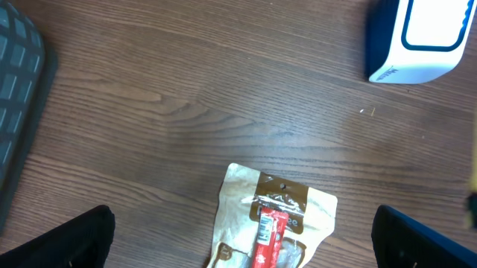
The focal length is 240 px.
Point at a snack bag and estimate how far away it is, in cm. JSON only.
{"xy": [256, 190], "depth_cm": 31.7}
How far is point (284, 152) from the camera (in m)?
0.333
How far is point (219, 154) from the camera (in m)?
0.331
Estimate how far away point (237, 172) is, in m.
0.329
